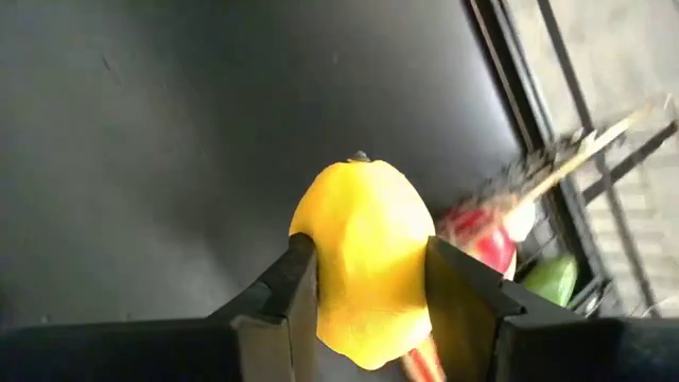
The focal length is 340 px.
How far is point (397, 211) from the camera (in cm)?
9.7
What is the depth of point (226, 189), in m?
0.272
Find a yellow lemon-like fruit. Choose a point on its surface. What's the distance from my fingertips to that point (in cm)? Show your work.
Where the fingertips would meet: at (376, 250), depth ≈ 10.9 cm
Yellow lemon-like fruit: at (362, 213), depth ≈ 9.5 cm
Ahead = object depth - fingertip depth = 9.5 - 10.9 = -1.4 cm
Right of the fingertips ≈ -0.5 cm
Down from the fingertips ≈ -1.3 cm
Distance = √(ahead² + right² + down²) = √((-1.4)² + (-0.5)² + (-1.3)²) = 2.0 cm
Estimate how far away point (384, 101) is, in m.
0.321
